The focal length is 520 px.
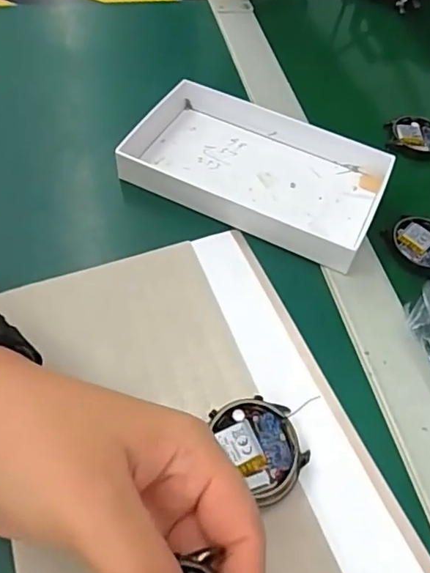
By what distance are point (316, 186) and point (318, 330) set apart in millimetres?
112

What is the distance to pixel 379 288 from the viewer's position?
33.0 cm

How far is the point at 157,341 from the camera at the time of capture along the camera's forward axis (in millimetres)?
318

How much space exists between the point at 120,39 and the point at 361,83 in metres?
0.41

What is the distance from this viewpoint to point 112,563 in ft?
0.54

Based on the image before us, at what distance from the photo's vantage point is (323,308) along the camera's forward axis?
32.9 cm

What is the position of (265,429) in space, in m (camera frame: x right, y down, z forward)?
(0.025, 0.069, 0.265)

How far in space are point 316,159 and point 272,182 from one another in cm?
4.5

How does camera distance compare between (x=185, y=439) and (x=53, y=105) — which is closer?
(x=185, y=439)

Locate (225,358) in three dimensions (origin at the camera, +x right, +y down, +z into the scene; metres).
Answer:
(0.007, 0.041, 0.313)

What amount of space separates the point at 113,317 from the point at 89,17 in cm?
37.7

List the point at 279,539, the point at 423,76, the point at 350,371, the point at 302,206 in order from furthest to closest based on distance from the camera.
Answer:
1. the point at 423,76
2. the point at 302,206
3. the point at 350,371
4. the point at 279,539

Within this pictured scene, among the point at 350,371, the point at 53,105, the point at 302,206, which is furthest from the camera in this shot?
the point at 53,105

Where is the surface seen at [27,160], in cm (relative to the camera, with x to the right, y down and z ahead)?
(-25.0, -17.0, 69.9)

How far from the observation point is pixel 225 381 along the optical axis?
1.021 ft

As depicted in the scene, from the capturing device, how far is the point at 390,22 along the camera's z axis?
0.67 m

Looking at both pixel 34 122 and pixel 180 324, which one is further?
pixel 34 122

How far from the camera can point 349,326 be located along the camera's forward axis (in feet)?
1.05

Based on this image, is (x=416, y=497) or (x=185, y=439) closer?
(x=185, y=439)

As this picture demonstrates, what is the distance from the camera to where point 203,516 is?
195mm

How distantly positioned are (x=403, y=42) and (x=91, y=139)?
1.505 ft

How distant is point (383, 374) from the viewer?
0.989 feet

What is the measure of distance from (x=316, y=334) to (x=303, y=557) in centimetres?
11.9
